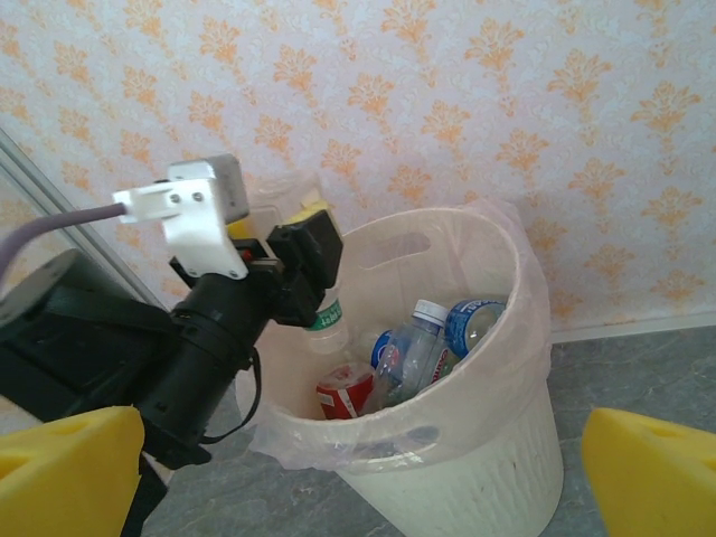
distance from the point at 407,115 to the point at 564,270? Measure in cm.
=> 30.1 centimeters
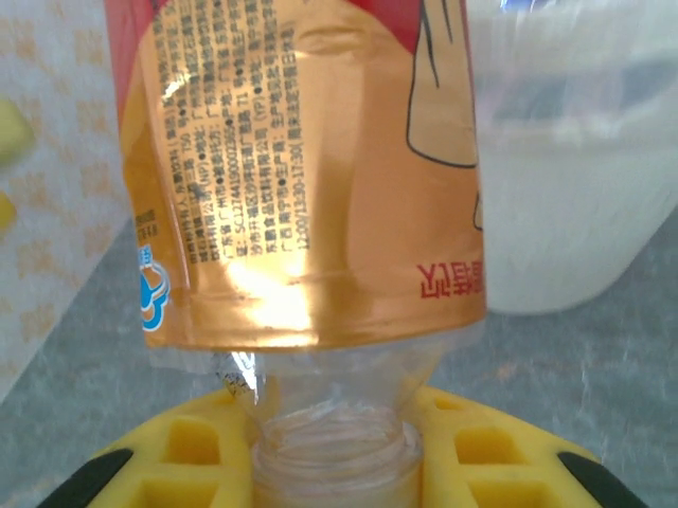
distance from the point at 534,120 to the point at 92,156? Measure in cm.
=> 65.0 centimeters
